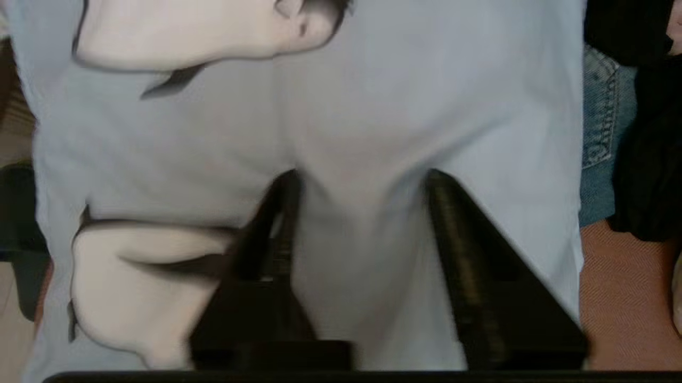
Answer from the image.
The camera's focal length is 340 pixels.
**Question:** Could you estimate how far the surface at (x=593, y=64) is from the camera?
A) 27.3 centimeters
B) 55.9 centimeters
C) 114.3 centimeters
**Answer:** A

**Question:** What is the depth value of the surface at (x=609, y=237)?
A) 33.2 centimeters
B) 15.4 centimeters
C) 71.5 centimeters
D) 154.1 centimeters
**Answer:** A

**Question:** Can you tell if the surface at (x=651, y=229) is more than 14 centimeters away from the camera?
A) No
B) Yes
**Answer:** B

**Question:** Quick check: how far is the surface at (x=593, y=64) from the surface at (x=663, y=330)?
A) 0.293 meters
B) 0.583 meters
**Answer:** A

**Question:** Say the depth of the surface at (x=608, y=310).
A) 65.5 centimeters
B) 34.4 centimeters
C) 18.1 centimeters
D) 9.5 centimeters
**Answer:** B

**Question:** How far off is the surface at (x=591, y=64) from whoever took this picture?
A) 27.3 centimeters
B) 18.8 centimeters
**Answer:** A

